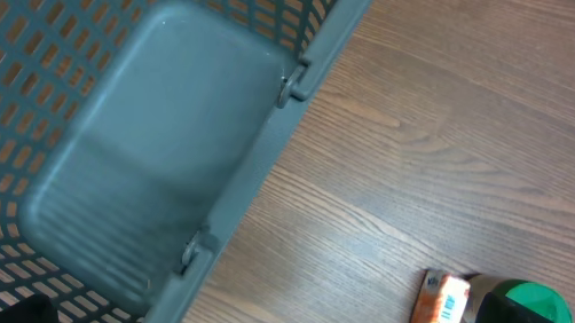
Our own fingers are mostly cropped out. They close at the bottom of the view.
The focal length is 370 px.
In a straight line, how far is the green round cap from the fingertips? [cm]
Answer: Approximately 37.3 centimetres.
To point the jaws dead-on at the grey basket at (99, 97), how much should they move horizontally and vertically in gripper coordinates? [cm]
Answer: Left: 19.5 centimetres and down: 3.5 centimetres.
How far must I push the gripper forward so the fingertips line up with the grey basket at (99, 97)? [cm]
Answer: Approximately 39.3 centimetres.
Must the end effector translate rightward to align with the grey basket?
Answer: No.
